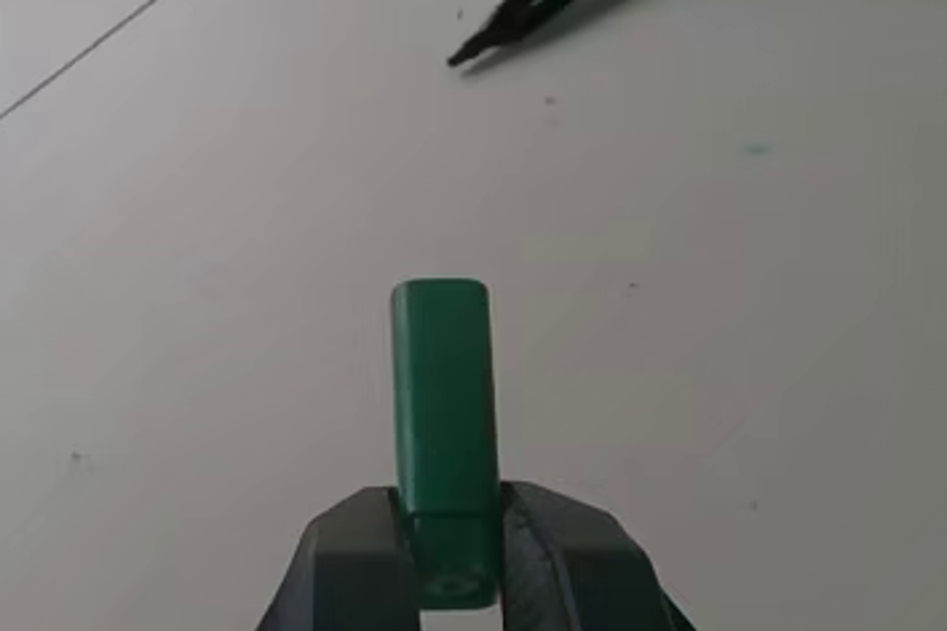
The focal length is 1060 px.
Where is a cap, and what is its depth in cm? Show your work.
Location: (445, 421)
Endpoints: (437, 278), (454, 609)
Size in pixels = √((454 − 437)² + (609 − 278)²) = 331 px
True size ≈ 3.2 cm
Depth = focal length × true size ÷ size in pixels = 1060 × 3.2 ÷ 331 = 10.2 cm
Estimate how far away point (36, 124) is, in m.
0.28
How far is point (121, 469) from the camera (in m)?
0.20
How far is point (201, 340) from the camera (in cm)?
21.3
